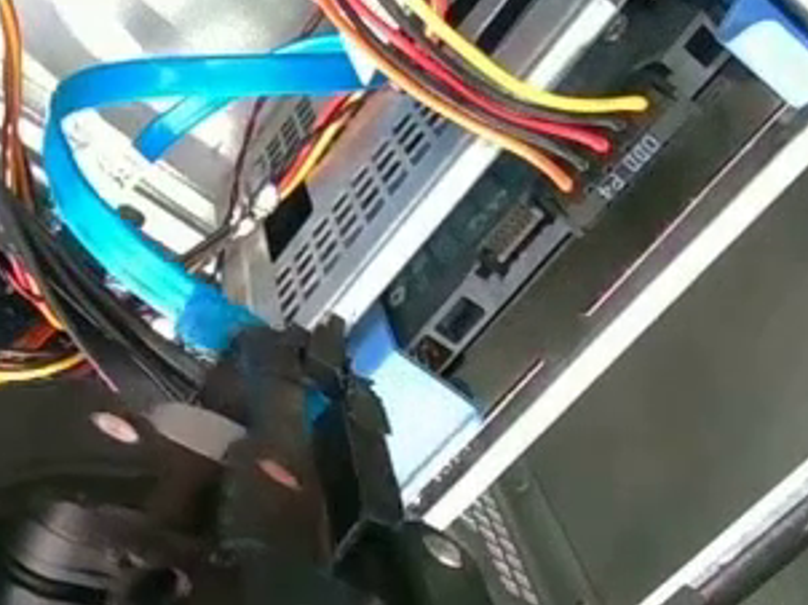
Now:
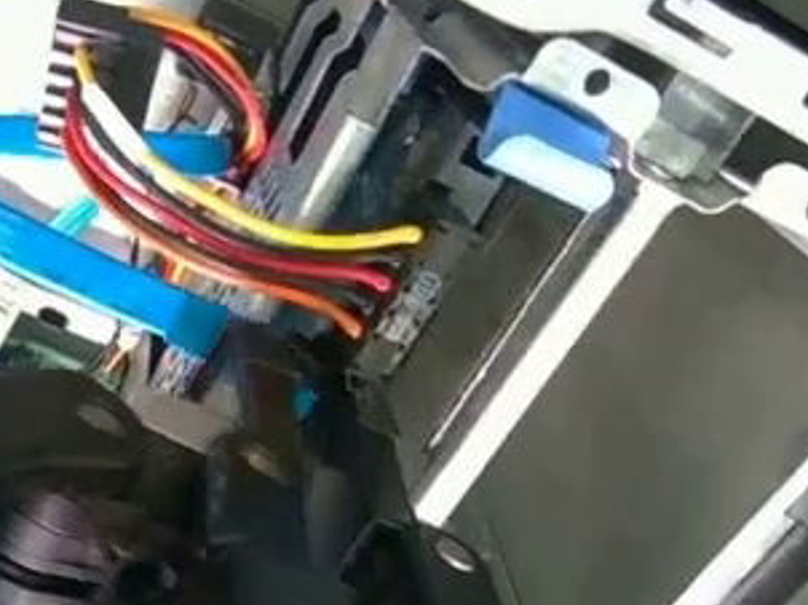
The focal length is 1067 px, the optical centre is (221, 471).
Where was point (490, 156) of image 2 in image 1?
[730, 39]
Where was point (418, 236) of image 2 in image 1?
[644, 105]
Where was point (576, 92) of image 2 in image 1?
out of view
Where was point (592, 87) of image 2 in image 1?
out of view
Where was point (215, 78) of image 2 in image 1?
out of view
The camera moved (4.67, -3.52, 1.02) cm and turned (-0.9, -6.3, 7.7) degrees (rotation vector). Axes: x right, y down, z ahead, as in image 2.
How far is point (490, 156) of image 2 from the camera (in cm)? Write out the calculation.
In image 1: (730, 39)
Lens distortion: small
Corrected for the turn = (730, 39) rotated by (0.9, 6.3, -7.7) degrees = (817, -84)
Shift in x = 817 - 490 = 327 px
Pixels from centre = 817 - 221 = 596 px
Depth = (focal length · move right - pixels from centre · move ahead) / shift = (1067 · 4.67 - 596 · 1.02) / 327 = (4982.89 - 607.92) / 327 = 4374.97 / 327 = 13.4 cm
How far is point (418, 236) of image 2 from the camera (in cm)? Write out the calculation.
In image 1: (644, 105)
Lens distortion: small
Corrected for the turn = (644, 105) rotated by (0.9, 6.3, -7.7) degrees = (731, 3)
Shift in x = 731 - 418 = 313 px
Pixels from centre = 731 - 221 = 510 px
Depth = (focal length · move right - pixels from centre · move ahead) / shift = (1067 · 4.67 - 510 · 1.02) / 313 = (4982.89 - 520.2) / 313 = 4462.69 / 313 = 14.3 cm
